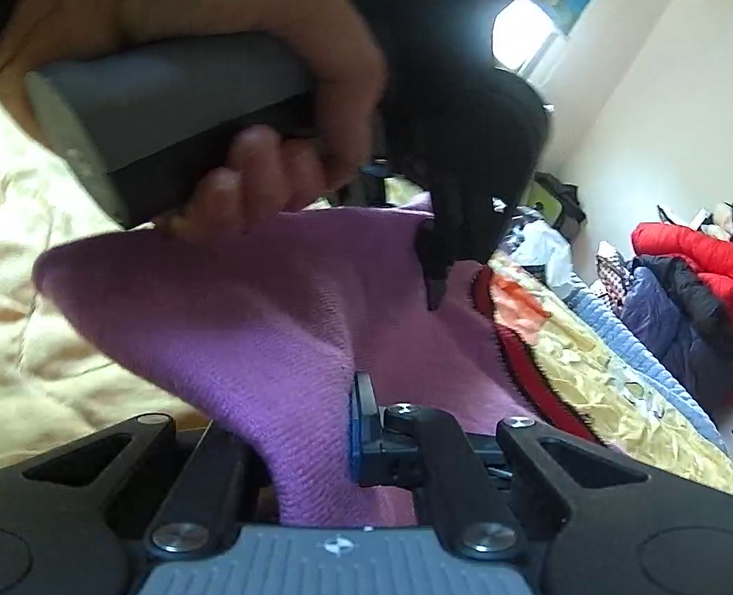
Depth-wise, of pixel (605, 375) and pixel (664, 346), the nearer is pixel (605, 375).
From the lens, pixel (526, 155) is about 0.164 meters away.
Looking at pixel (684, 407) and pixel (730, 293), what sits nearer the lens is pixel (684, 407).
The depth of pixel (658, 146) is 2.232 meters.
